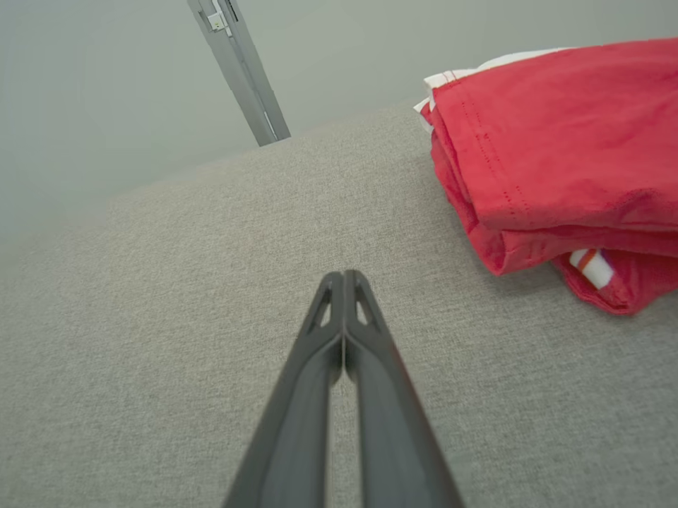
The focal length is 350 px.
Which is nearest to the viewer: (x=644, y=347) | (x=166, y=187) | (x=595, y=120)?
(x=644, y=347)

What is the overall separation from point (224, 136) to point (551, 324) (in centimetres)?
71.0

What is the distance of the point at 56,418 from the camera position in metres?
0.203

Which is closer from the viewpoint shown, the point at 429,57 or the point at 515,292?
the point at 515,292

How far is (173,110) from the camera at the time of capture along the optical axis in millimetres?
684

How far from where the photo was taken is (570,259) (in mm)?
160

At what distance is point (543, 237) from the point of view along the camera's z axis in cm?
14.7

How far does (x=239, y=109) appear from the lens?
0.688 meters

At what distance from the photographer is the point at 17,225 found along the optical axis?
0.860m

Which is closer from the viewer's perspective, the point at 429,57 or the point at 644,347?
the point at 644,347

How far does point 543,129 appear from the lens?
0.554 feet

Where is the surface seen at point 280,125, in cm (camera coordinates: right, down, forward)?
(-12.0, -26.4, 72.0)

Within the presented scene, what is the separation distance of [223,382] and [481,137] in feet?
0.604

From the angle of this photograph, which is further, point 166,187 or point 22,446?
point 166,187

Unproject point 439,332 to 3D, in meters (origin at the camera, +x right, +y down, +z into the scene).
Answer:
(0.049, 0.038, 0.172)

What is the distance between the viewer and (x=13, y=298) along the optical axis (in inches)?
12.72

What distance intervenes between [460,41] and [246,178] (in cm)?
51.2

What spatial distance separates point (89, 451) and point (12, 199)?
934 millimetres

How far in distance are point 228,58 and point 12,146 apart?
52.8 cm

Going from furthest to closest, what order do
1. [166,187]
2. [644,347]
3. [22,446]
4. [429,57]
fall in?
[429,57] > [166,187] > [22,446] > [644,347]

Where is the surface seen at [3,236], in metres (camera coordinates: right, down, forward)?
(-0.879, -0.047, 0.879)

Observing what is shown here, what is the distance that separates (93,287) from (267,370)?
0.197 meters

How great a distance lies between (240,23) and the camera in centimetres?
59.7
